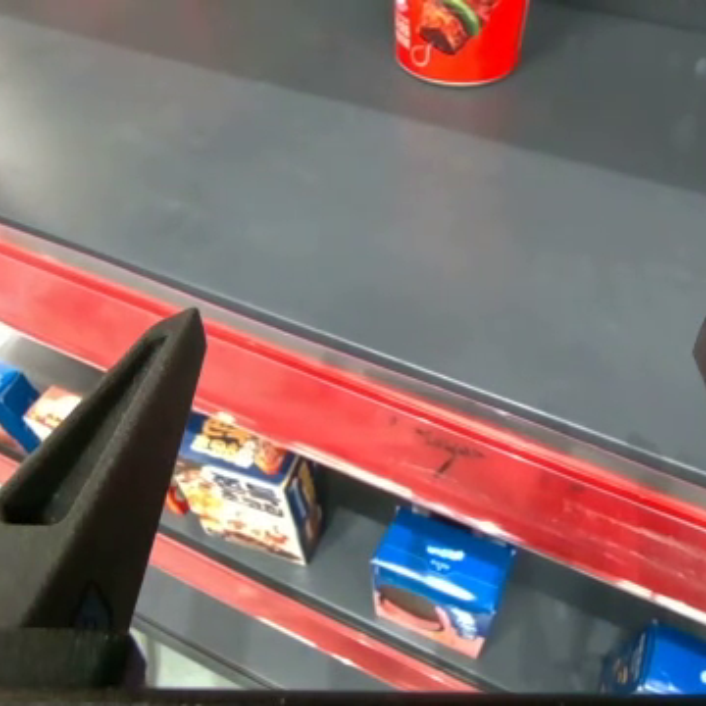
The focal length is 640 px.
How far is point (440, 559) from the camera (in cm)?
44.9
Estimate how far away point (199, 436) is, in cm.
46.2
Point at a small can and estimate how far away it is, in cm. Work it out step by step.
Position in the image: (457, 36)
Endpoints: (397, 43), (520, 43)
Span in the image = 520 - 397 = 123 px
Real span ≈ 6.0 cm
Depth = focal length * real span / span in the image = 640 * 6.0 / 123 = 31.2 cm
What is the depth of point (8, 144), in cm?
28.5
